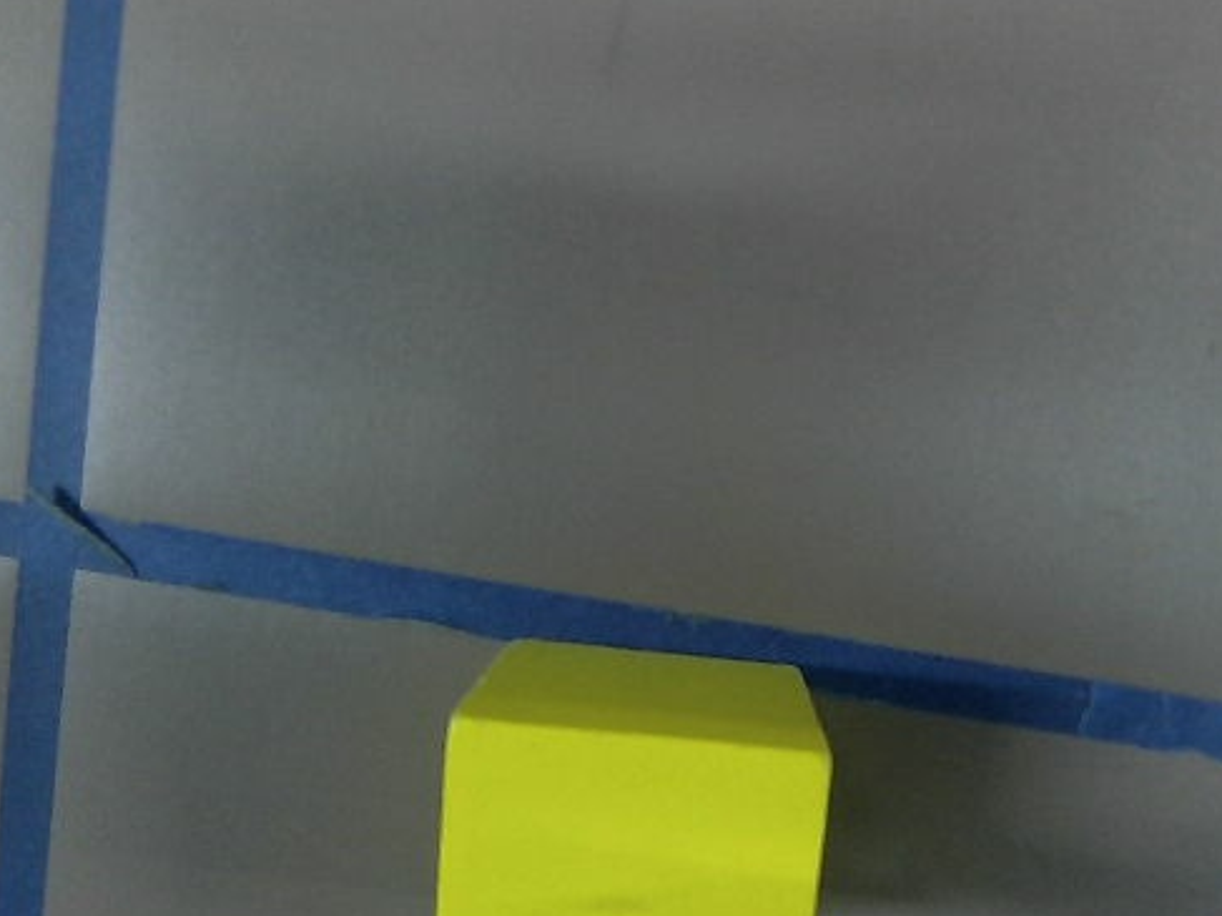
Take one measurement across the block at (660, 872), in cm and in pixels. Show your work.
Physical span ≈ 5.0 cm
Edges: (441, 850), (818, 889)
Span in the image = √((818 - 441)² + (889 - 850)²) = 379 px
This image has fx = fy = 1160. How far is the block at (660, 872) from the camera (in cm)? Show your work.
Distance = focal length · physical span / span in the image = 1160 · 5.0 / 379 = 15.3 cm
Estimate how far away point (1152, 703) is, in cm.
19.4
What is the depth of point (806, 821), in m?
0.150
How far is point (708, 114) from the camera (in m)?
0.186
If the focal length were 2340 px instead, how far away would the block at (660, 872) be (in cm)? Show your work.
Distance = focal length · physical span / span in the image = 2340 · 5.0 / 379 = 30.9 cm
